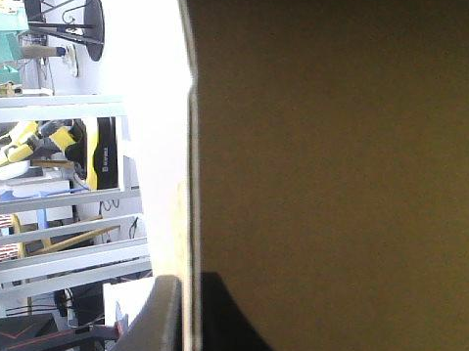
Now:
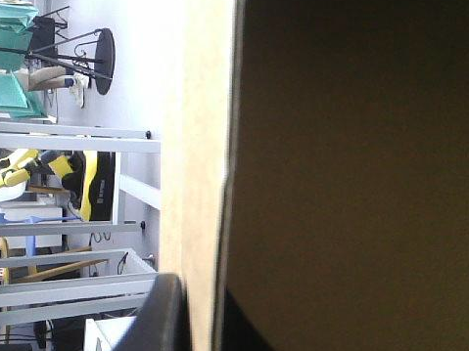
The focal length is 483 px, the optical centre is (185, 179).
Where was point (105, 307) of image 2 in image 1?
[121, 271]
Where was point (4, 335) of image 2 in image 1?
[26, 307]
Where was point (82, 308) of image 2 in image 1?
[99, 274]
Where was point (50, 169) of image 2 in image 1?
[52, 142]
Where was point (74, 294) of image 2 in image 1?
[90, 262]
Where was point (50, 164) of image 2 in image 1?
[51, 137]
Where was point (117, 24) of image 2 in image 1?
out of view
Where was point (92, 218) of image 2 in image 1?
[99, 187]
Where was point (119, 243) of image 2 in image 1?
[129, 209]
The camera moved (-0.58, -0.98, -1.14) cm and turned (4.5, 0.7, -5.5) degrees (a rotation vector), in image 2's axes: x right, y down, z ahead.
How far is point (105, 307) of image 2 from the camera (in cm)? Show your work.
Match in image 1: (121, 271)
Lens distortion: small
Corrected for the turn = (121, 271) rotated by (-4.5, -0.7, 5.5) degrees = (103, 304)
Shift in y = 304 - 307 = -3 px, too small to triangulate
Estimated depth ≈ 141.3 cm
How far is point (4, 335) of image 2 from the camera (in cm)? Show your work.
Match in image 1: (26, 307)
Lens distortion: small
Corrected for the turn = (26, 307) rotated by (-4.5, -0.7, 5.5) degrees = (2, 332)
Shift in y = 332 - 335 = -3 px, too small to triangulate
Estimated depth ≈ 153.8 cm
